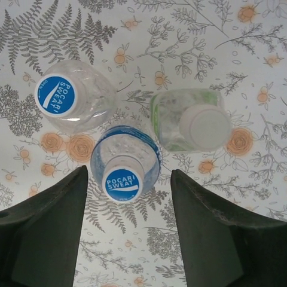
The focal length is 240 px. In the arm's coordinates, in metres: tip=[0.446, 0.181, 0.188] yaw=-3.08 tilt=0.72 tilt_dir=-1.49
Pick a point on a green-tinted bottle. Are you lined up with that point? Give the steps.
Green-tinted bottle: pixel (172, 119)
Spot straight below the gripper: (130, 166)
Error right in the picture: about 0.035 m
Error up in the picture: about 0.030 m
Picture right, in the arm's axes = (cos(yaw), sin(yaw)) = (cos(-3.08), sin(-3.08)) = (-0.998, -0.062)
Picture up, in the arm's axes = (-sin(yaw), cos(yaw)) = (0.062, -0.998)
Move = error right * picture right + error up * picture up = 0.035 * (-0.998, -0.062) + 0.030 * (0.062, -0.998) = (-0.033, -0.032) m
Goal = tip + move = (0.446, 0.181) + (-0.033, -0.032) = (0.413, 0.149) m
Length of the move = sqrt((-0.033)^2 + (-0.032)^2) = 0.046 m
Lined up (within 0.02 m)? 0.046 >= 0.02, so no
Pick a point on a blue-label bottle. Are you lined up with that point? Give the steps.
Blue-label bottle: pixel (146, 150)
Spot straight below the gripper: (130, 166)
Error right in the picture: about 0.012 m
Error up in the picture: about 0.005 m
Picture right, in the arm's axes = (cos(yaw), sin(yaw)) = (cos(-3.08), sin(-3.08)) = (-0.998, -0.062)
Picture up, in the arm's axes = (-sin(yaw), cos(yaw)) = (0.062, -0.998)
Move = error right * picture right + error up * picture up = 0.012 * (-0.998, -0.062) + 0.005 * (0.062, -0.998) = (-0.012, -0.006) m
Goal = tip + move = (0.446, 0.181) + (-0.012, -0.006) = (0.434, 0.175) m
Length of the move = sqrt((-0.012)^2 + (-0.006)^2) = 0.013 m
Lined up (within 0.02 m)? 0.013 < 0.02, so yes
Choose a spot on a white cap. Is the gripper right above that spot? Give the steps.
White cap: pixel (203, 127)
Spot straight below the gripper: (130, 166)
Error right in the picture: about 0.050 m
Error up in the picture: about 0.027 m
Picture right, in the arm's axes = (cos(yaw), sin(yaw)) = (cos(-3.08), sin(-3.08)) = (-0.998, -0.062)
Picture up, in the arm's axes = (-sin(yaw), cos(yaw)) = (0.062, -0.998)
Move = error right * picture right + error up * picture up = 0.050 * (-0.998, -0.062) + 0.027 * (0.062, -0.998) = (-0.048, -0.030) m
Goal = tip + move = (0.446, 0.181) + (-0.048, -0.030) = (0.398, 0.151) m
Length of the move = sqrt((-0.048)^2 + (-0.030)^2) = 0.057 m
Lined up (within 0.02 m)? 0.057 >= 0.02, so no
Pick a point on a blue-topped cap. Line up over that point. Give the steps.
Blue-topped cap: pixel (55, 95)
Spot straight below the gripper: (130, 166)
Error right in the picture: about -0.048 m
Error up in the picture: about 0.048 m
Picture right, in the arm's axes = (cos(yaw), sin(yaw)) = (cos(-3.08), sin(-3.08)) = (-0.998, -0.062)
Picture up, in the arm's axes = (-sin(yaw), cos(yaw)) = (0.062, -0.998)
Move = error right * picture right + error up * picture up = -0.048 * (-0.998, -0.062) + 0.048 * (0.062, -0.998) = (0.051, -0.045) m
Goal = tip + move = (0.446, 0.181) + (0.051, -0.045) = (0.497, 0.136) m
Length of the move = sqrt(0.051^2 + (-0.045)^2) = 0.068 m
Lined up to begin with (within 0.02 m)? 0.068 >= 0.02, so no
